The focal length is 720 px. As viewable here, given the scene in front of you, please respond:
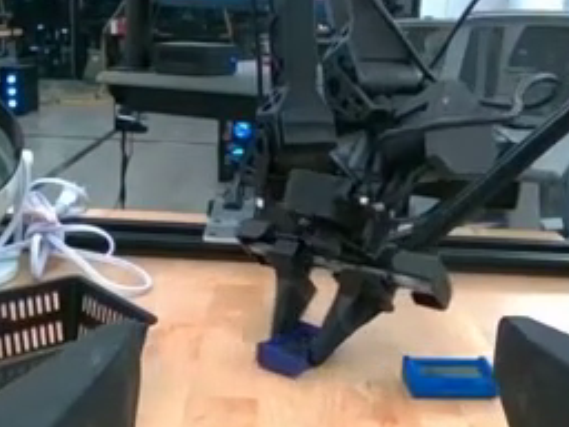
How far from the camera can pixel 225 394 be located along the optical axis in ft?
1.65

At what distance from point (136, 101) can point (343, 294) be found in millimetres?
806

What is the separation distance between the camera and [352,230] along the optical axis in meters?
0.55

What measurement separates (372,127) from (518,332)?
1.615ft

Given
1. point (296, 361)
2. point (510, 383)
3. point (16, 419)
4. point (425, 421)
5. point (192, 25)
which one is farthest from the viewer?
point (192, 25)

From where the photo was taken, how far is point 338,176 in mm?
552

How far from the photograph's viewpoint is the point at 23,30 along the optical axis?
204.45 inches

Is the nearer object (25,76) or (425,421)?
(425,421)

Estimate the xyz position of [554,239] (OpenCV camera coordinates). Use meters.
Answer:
(0.319, 0.030, 0.869)

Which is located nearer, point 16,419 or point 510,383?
point 16,419

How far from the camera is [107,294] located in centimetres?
52.7

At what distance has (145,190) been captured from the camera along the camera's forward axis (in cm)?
288.5

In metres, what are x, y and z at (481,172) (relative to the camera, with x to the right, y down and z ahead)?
(0.145, -0.031, 0.542)

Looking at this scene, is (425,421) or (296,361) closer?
(425,421)

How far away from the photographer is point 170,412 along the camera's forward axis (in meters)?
0.47

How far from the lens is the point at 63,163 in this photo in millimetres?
3652

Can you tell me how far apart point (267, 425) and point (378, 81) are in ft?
0.94

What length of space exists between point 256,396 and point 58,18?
5202mm

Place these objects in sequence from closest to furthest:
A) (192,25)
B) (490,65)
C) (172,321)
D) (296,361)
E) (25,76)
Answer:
(296,361), (172,321), (192,25), (490,65), (25,76)

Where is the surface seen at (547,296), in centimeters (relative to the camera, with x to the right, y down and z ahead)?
(25.7, 8.2, 71.9)

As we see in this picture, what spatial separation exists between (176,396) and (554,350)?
0.43 meters

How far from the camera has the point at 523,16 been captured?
1.81 m

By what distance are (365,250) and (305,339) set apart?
0.09 meters
